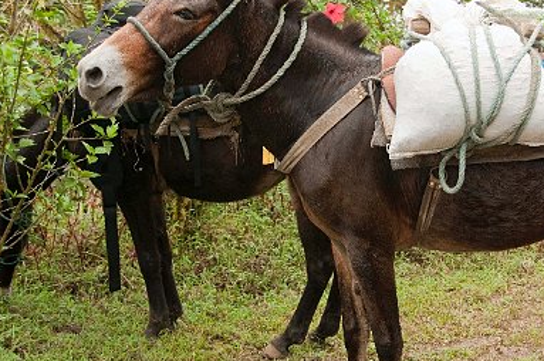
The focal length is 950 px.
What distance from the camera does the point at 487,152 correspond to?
3.83 metres

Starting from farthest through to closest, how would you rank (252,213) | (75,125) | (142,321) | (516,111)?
(252,213) > (142,321) > (75,125) > (516,111)

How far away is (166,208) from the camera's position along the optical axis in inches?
274

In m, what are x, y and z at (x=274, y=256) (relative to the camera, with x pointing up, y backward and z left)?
(-0.56, -6.98, -0.02)

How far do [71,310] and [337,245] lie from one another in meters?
2.35

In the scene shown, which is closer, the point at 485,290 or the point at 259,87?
the point at 259,87

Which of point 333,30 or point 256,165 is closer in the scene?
point 333,30

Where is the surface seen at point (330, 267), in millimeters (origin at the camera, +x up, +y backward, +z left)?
(-518, -5614, -346)

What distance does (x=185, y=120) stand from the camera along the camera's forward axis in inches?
207

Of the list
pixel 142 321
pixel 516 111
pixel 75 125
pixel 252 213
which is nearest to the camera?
pixel 516 111

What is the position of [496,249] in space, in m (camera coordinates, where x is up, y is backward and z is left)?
(-0.30, -4.11, -0.99)

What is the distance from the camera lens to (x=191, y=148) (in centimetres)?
530

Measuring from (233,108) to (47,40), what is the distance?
1743 millimetres

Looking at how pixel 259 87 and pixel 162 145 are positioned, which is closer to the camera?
pixel 259 87

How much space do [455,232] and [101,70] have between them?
5.28 ft

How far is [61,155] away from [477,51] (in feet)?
8.19

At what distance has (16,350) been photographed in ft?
18.2

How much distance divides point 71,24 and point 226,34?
7.91 ft

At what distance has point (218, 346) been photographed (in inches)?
221

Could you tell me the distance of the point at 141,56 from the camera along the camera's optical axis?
388 centimetres

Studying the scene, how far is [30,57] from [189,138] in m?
0.99

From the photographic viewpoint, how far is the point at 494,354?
5377 millimetres

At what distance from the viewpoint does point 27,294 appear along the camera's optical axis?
6.29 metres
